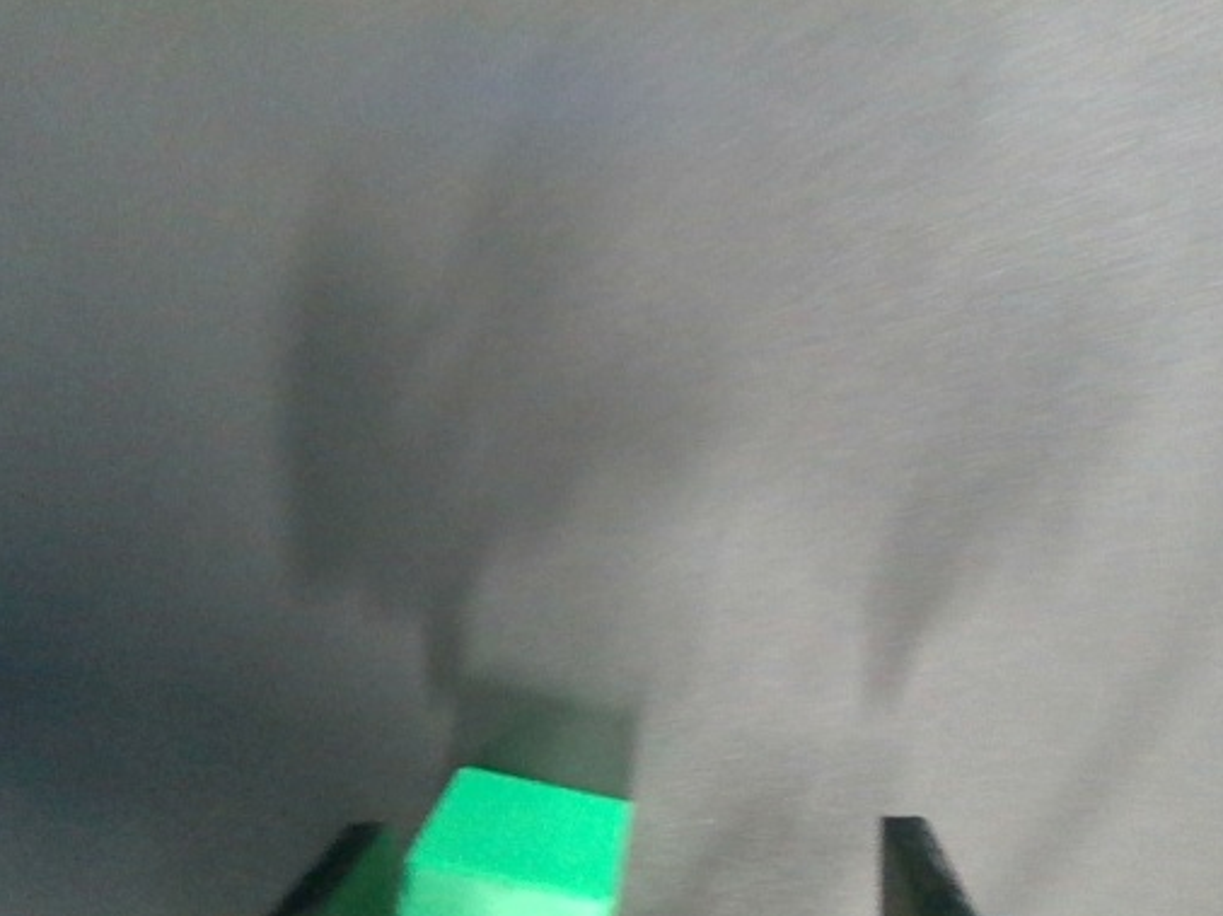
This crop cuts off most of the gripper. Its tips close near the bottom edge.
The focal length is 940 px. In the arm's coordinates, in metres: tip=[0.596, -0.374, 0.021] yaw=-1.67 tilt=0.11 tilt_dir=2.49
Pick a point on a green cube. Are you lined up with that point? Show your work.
Green cube: at (511, 888)
Going straight down, the gripper lands at: (655, 820)
Error right in the picture ≈ -0.021 m
Error up in the picture ≈ 0.006 m (measured parallel to the ground, though from here the point appears below the landing spot)
Picture right, in the arm's axes = (cos(yaw), sin(yaw)) = (cos(-1.67), sin(-1.67)) = (-0.099, -0.995)
Picture up, in the arm's axes = (-sin(yaw), cos(yaw)) = (0.995, -0.099)
Move = error right × picture right + error up × picture up = -0.021 × (-0.099, -0.995) + 0.006 × (0.995, -0.099) = (0.008, 0.020) m
Goal = tip + move = (0.596, -0.374) + (0.008, 0.020) = (0.604, -0.354) m
Length of the move = √(0.008² + 0.020²) = 0.022 m
Lined up (within 0.02 m)? 0.022 ≥ 0.02, so no
